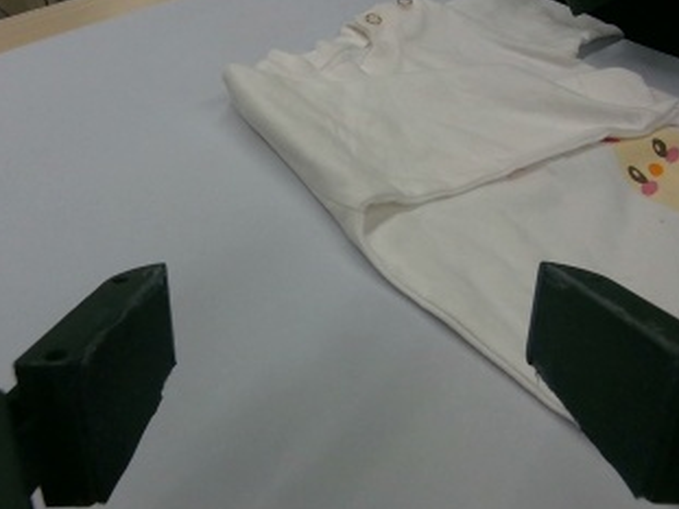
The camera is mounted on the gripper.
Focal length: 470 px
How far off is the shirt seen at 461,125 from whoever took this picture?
Depth: 30.2 cm.
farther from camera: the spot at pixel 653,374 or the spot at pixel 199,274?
My answer is the spot at pixel 199,274.
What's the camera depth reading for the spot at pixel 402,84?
32.5 cm from the camera.
